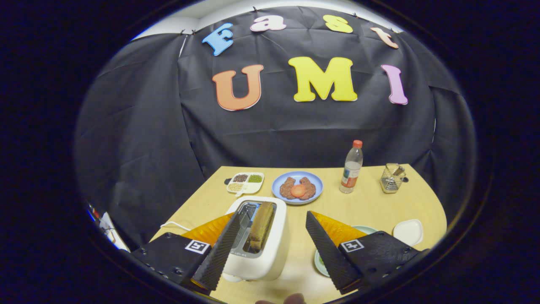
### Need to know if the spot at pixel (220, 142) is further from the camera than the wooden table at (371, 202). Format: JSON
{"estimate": true}

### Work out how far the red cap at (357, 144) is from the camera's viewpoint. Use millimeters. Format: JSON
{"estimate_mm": 394}

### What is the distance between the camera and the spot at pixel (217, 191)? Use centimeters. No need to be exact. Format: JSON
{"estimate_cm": 59}

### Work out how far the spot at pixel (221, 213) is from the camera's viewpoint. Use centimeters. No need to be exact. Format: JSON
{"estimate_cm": 45}

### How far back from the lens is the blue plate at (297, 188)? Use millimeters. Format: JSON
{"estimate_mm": 527}

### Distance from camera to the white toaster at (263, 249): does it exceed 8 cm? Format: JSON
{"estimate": true}

